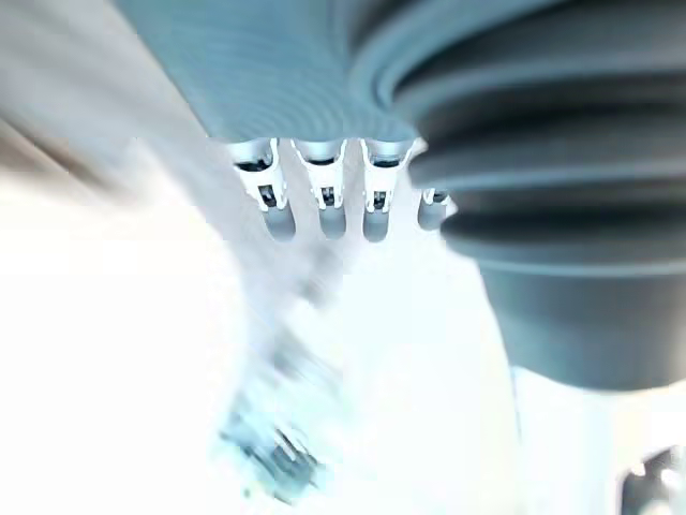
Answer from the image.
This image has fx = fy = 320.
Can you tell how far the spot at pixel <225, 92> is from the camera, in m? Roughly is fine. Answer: It's 0.08 meters away.
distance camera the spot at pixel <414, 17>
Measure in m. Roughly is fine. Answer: The camera is 0.05 meters from the spot at pixel <414, 17>.
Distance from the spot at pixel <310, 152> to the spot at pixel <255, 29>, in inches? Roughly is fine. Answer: About 3 inches apart.
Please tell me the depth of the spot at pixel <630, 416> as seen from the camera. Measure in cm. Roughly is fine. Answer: Its depth is about 10 centimeters.
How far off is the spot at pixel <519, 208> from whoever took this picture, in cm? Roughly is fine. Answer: That's 7 centimeters.
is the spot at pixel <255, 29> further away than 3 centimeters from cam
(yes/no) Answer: Yes.
